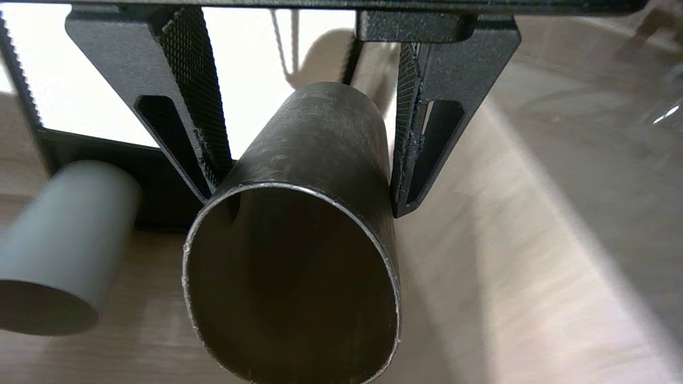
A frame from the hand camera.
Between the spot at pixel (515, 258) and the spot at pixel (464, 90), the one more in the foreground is the spot at pixel (464, 90).
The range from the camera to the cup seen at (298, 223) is 13.1 cm.
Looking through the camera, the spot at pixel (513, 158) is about 15.6 cm away.
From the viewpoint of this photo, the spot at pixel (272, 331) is 10.0 cm away.
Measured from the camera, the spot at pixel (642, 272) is 10.9 cm away.
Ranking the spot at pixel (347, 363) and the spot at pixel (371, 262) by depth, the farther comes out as the spot at pixel (371, 262).
